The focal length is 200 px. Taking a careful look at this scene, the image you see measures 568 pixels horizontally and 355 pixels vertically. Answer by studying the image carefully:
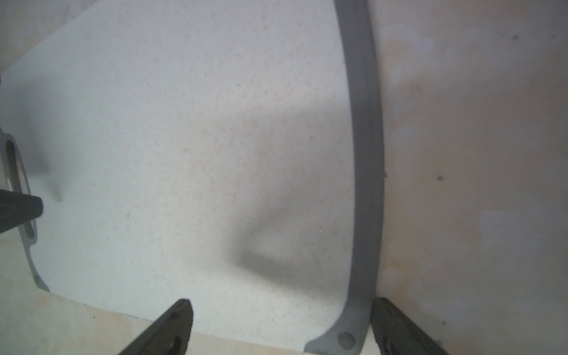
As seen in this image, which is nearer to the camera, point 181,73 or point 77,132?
point 181,73

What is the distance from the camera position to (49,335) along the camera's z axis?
22.8 centimetres

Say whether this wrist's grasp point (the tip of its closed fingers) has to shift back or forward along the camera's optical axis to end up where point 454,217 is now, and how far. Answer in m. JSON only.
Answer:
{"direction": "back", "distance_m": 0.018}

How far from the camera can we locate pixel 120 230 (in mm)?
147

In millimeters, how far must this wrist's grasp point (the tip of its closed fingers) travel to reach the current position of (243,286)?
32

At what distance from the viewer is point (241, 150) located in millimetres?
103

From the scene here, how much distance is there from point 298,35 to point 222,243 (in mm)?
106

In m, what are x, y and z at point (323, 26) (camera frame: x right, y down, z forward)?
(0.017, -0.060, 0.082)

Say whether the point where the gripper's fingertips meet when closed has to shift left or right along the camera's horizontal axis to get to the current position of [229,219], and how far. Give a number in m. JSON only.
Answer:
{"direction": "left", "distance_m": 0.030}

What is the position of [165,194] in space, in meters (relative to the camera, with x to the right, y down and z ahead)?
(-0.073, 0.007, 0.126)

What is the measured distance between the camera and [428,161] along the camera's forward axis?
3.04 inches

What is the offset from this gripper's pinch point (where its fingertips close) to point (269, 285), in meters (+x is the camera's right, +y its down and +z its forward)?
(-0.008, 0.002, 0.015)

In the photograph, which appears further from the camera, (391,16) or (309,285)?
(309,285)

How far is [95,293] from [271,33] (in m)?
0.239

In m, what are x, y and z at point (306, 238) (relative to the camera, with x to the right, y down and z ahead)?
(0.012, 0.026, 0.099)

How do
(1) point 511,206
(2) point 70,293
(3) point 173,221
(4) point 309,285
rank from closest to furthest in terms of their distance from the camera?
(1) point 511,206 < (4) point 309,285 < (3) point 173,221 < (2) point 70,293

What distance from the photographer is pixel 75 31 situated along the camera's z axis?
5.34 inches

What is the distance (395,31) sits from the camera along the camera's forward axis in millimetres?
75

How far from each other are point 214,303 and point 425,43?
16.2 cm

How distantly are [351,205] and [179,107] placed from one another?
104 mm

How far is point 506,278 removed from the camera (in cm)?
7.4

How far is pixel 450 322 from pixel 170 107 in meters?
0.168

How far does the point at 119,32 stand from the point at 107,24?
0.012 meters

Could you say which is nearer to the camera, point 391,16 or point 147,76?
point 391,16

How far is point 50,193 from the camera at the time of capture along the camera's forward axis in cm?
17.5

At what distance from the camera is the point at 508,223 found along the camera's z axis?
72 millimetres

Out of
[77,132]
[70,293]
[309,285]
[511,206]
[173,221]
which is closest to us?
[511,206]
